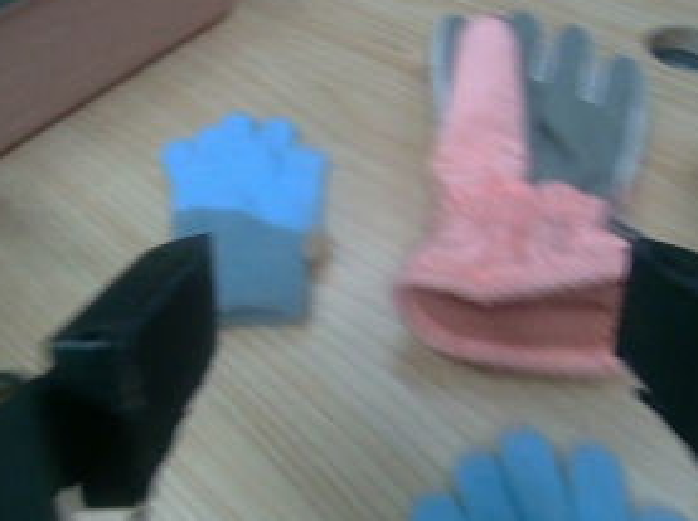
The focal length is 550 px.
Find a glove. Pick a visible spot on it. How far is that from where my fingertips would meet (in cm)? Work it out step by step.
Where the fingertips would meet: at (404, 285), depth: about 11.2 cm
Glove: at (245, 174), depth: about 28.0 cm
Forward = object depth - fingertip depth = 28.0 - 11.2 = 16.8 cm
Right of the fingertips: about -6.8 cm
Down from the fingertips: about -4.4 cm
Straight-line distance = sqrt(forward^2 + right^2 + down^2) = sqrt(16.8^2 + (-6.8)^2 + (-4.4)^2) = 18.7 cm
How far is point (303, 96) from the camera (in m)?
0.328
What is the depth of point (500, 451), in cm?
19.8
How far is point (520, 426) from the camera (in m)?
0.204
